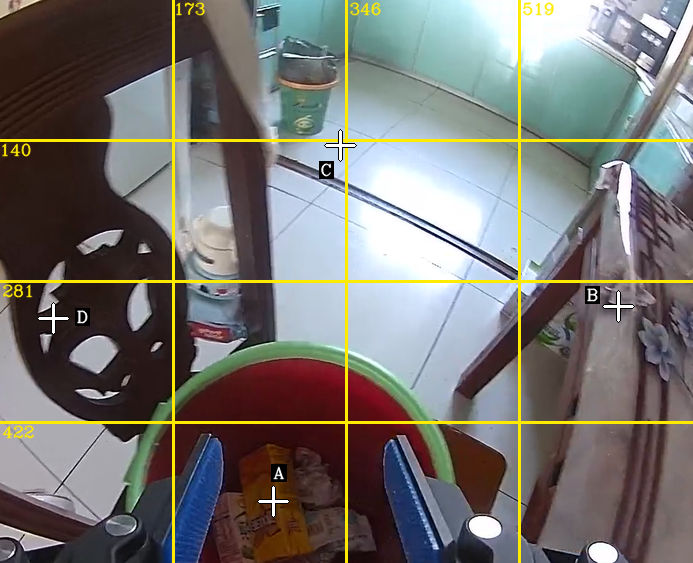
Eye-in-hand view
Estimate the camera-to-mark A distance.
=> 397 millimetres
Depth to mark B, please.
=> 354 millimetres
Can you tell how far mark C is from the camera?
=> 1752 millimetres
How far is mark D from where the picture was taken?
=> 233 millimetres
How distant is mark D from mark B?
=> 486 millimetres
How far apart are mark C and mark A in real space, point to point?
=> 1589 millimetres
